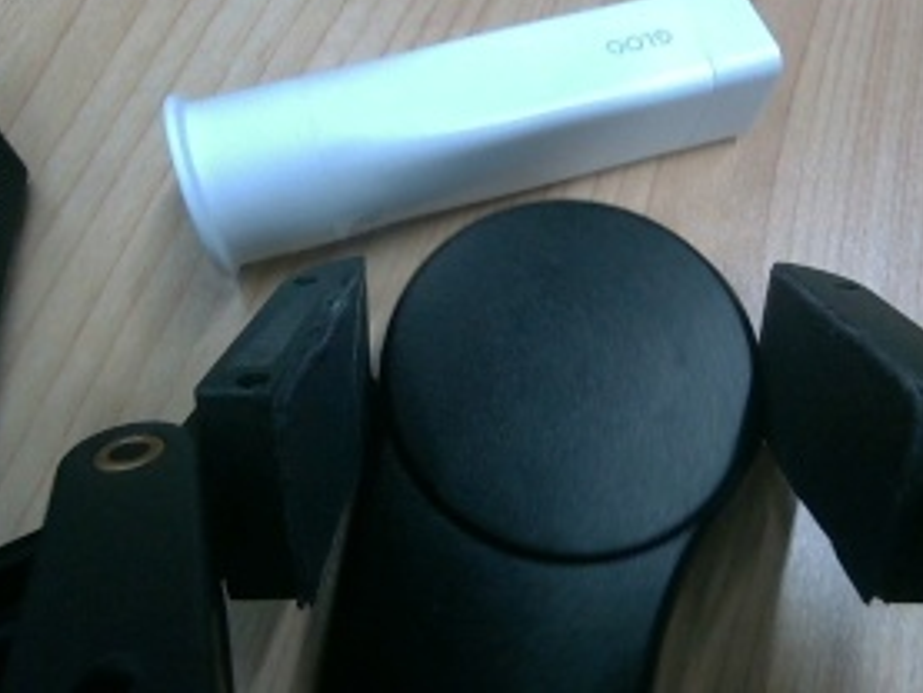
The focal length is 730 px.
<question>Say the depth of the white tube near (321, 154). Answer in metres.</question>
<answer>0.099 metres</answer>
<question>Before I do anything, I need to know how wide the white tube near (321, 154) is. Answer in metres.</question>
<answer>0.023 metres</answer>
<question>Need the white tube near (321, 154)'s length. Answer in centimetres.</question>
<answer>8.7 centimetres</answer>
